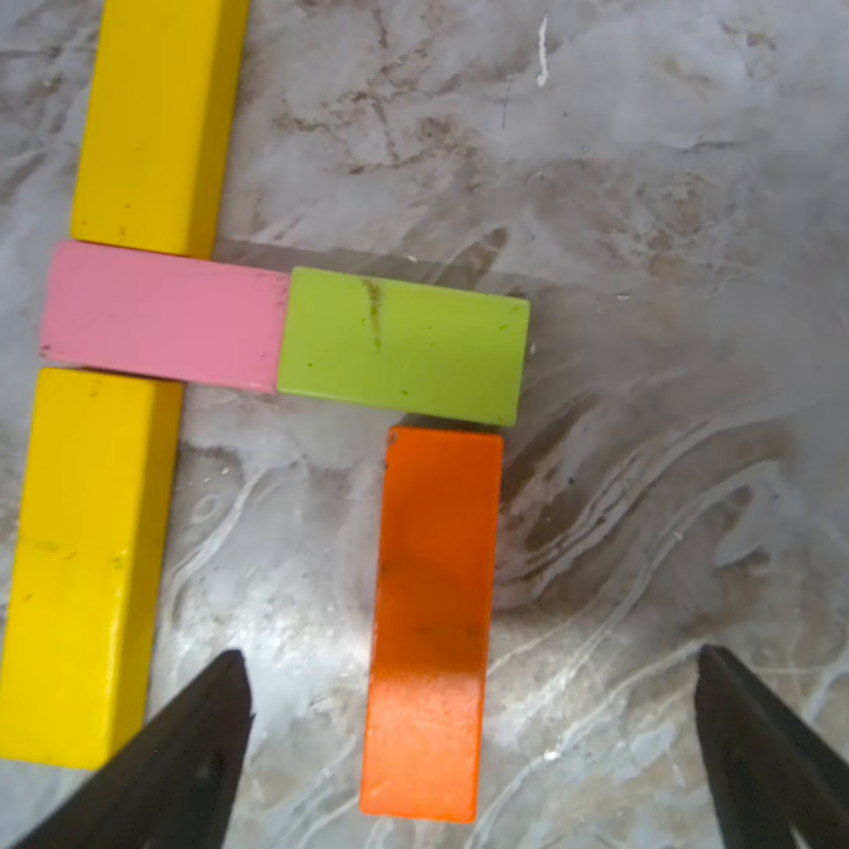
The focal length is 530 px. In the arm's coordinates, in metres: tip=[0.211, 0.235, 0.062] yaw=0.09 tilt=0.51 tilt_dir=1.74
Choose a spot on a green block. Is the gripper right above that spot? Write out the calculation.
Green block: at (402, 347)
Going straight down, the gripper lands at: (485, 606)
Gap right in the image ≈ -0.021 m
Gap up in the image ≈ 0.059 m
Image right, in the arm's axes = (cos(yaw), sin(yaw)) = (cos(0.09), sin(0.09)) = (0.996, 0.090)
Image up, in the arm's axes = (-sin(yaw), cos(yaw)) = (-0.090, 0.996)
Move = gap right × image right + gap up × image up = -0.021 × (0.996, 0.090) + 0.059 × (-0.090, 0.996) = (-0.026, 0.057) m
Target = tip + move = (0.211, 0.235) + (-0.026, 0.057) = (0.185, 0.292) m
Distance to move = √((-0.026)² + 0.057²) = 0.063 m
Lined up (within 0.02 m)? 0.063 ≥ 0.02, so no
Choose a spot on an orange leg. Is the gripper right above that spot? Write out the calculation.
Orange leg: at (435, 618)
Going straight down, the gripper lands at: (485, 606)
Gap right in the image ≈ -0.012 m
Gap up in the image ≈ -0.003 m
Image right, in the arm's axes = (cos(yaw), sin(yaw)) = (cos(0.09), sin(0.09)) = (0.996, 0.090)
Image up, in the arm's axes = (-sin(yaw), cos(yaw)) = (-0.090, 0.996)
Move = gap right × image right + gap up × image up = -0.012 × (0.996, 0.090) + (-0.003) × (-0.090, 0.996) = (-0.012, -0.004) m
Target = tip + move = (0.211, 0.235) + (-0.012, -0.004) = (0.199, 0.231) m
Distance to move = √((-0.012)² + (-0.004)²) = 0.013 m
Lined up (within 0.02 m)? 0.013 < 0.02, so yes
